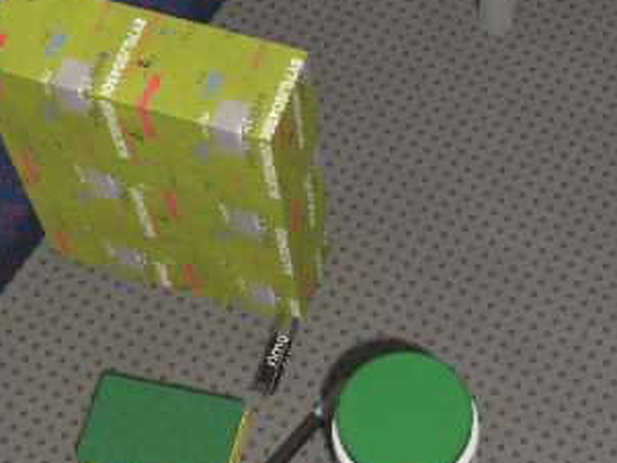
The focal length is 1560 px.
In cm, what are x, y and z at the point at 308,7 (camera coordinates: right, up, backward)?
(0.1, 15.4, -108.8)

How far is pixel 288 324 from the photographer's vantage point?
3.126ft

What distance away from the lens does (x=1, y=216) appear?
1898 mm

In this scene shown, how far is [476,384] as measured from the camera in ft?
3.081

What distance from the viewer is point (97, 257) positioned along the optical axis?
98.5cm

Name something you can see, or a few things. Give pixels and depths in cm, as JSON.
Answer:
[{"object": "sponge", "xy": [162, 439], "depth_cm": 90.4}, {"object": "jar", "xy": [406, 447], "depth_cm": 80.6}]

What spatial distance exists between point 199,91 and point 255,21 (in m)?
0.289

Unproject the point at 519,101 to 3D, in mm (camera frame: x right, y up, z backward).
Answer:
(140, 87, -1038)

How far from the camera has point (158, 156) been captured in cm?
84.3

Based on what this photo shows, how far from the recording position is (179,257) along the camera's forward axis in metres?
0.944

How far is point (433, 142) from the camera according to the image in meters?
1.027

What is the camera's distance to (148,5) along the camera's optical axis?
6.690 feet
